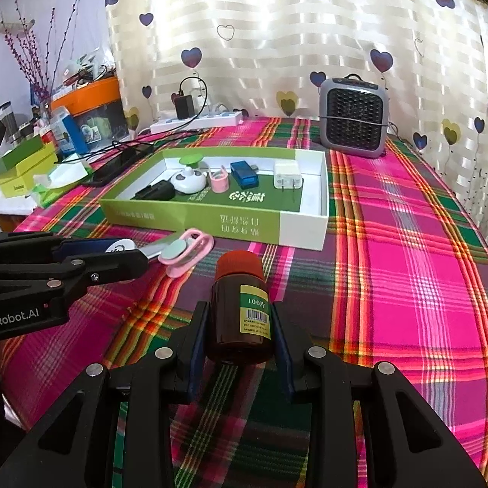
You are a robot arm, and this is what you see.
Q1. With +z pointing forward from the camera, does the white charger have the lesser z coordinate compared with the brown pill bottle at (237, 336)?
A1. no

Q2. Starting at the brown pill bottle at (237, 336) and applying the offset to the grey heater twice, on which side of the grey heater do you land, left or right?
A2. right

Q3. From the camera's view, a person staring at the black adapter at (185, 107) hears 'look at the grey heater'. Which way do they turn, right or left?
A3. right

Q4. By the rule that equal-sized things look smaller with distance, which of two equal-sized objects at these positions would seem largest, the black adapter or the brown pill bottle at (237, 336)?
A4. the brown pill bottle

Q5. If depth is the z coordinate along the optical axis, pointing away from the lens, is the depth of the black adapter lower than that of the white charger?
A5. no

